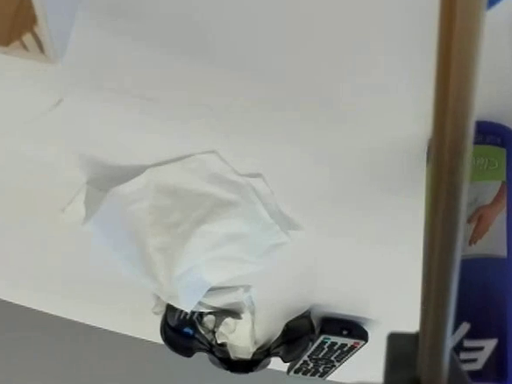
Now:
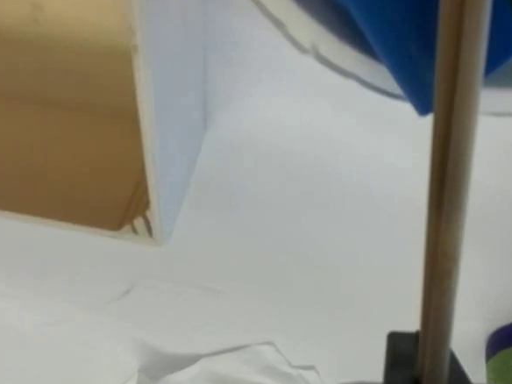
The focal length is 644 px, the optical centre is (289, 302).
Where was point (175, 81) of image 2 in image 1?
out of view
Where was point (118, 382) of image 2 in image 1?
[68, 195]
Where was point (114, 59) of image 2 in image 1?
out of view
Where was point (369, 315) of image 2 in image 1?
[309, 120]
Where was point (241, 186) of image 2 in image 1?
out of view
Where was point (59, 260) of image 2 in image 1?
out of view
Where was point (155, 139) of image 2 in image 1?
out of view
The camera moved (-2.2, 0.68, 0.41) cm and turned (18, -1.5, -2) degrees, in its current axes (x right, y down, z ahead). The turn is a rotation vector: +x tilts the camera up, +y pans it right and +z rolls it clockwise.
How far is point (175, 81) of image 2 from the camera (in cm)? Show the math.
Same point in image 1: out of view, so can't triangulate
Depth ≈ 19.5 cm
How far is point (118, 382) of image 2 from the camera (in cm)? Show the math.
Same point in image 1: (68, 195)
Lens distortion: small
Corrected for the turn = (68, 195) rotated by (-18, 1.5, 2) degrees = (88, 392)
Disparity in x = 88 - 118 = -30 px
Pixels from centre = 88 - 289 = -201 px
Depth = (focal length * move right - pixels from centre * move ahead) / disparity = (644 * (-2.2) - (-201) * 0.41) / (-30) = (-1416.8 - (-82.41)) / (-30) = -1334.39 / (-30) = 44.5 cm
